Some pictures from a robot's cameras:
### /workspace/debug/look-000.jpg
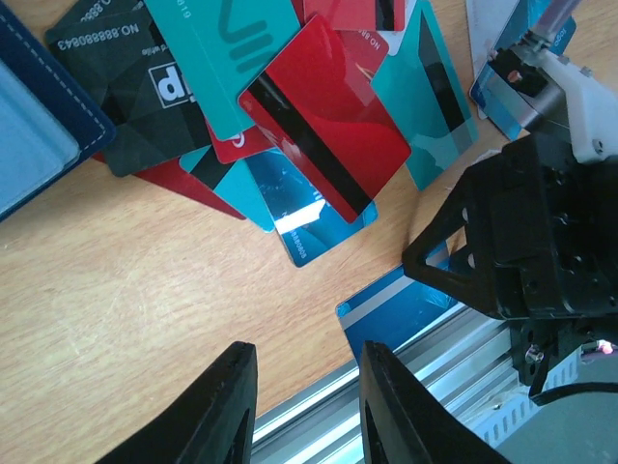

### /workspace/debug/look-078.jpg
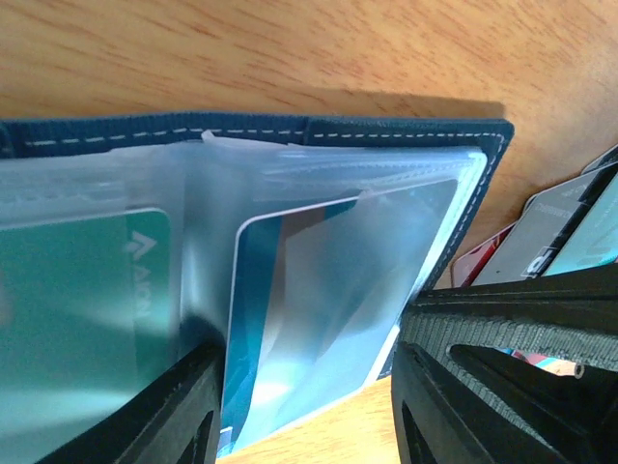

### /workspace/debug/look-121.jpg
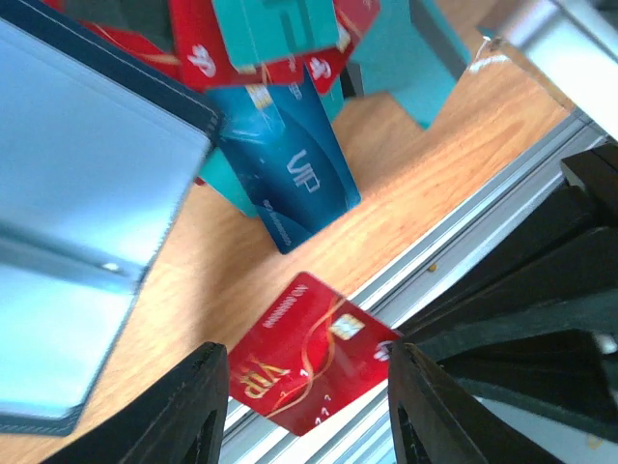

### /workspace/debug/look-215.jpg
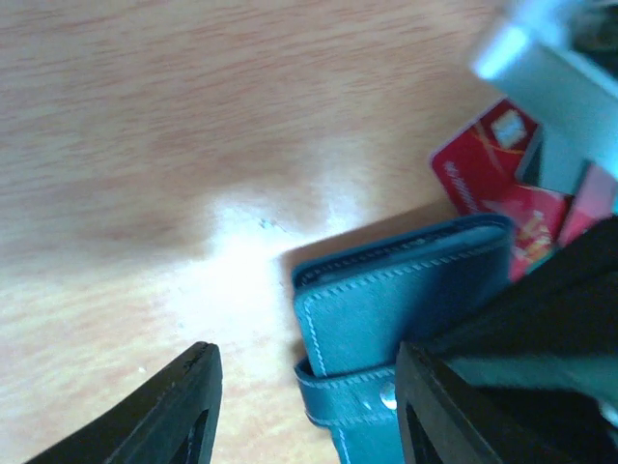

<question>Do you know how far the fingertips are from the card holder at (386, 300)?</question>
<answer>3.9cm</answer>
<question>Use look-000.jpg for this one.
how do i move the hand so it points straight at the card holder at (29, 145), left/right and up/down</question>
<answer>left 9.2cm, then up 4.3cm</answer>
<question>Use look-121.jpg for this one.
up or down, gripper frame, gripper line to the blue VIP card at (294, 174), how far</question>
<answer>up 1.5cm</answer>
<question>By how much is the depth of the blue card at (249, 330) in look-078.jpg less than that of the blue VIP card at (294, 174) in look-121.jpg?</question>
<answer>10.4cm</answer>
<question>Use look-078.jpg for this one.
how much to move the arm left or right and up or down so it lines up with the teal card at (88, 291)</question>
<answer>left 3.9cm, then up 3.3cm</answer>
